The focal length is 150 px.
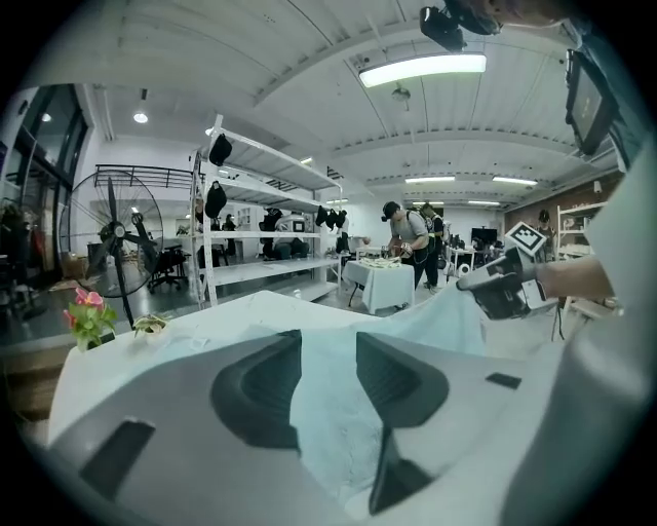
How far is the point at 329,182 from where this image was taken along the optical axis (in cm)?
220.4

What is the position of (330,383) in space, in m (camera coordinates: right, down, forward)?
(0.004, 0.197, 0.207)

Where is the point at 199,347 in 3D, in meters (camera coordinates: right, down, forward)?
(-0.272, 0.187, 0.247)

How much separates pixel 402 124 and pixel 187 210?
7.048 meters

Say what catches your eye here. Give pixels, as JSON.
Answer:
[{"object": "towel", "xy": [330, 411]}]

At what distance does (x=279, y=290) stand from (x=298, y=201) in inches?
50.33

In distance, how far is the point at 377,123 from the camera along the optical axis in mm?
1969

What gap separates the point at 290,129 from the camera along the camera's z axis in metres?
2.025

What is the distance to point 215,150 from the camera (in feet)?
2.788

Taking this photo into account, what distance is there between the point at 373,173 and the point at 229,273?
14.348 ft

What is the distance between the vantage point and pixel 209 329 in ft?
1.044

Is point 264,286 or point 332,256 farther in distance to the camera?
point 332,256

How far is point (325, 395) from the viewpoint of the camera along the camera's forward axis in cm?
18.5

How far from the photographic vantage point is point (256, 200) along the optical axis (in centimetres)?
173.3

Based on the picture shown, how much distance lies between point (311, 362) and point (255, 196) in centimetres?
170.6

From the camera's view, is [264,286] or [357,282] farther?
[264,286]

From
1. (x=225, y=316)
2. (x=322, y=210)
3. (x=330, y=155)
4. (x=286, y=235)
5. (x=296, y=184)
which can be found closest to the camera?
(x=225, y=316)

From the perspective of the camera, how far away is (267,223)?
9.148 feet
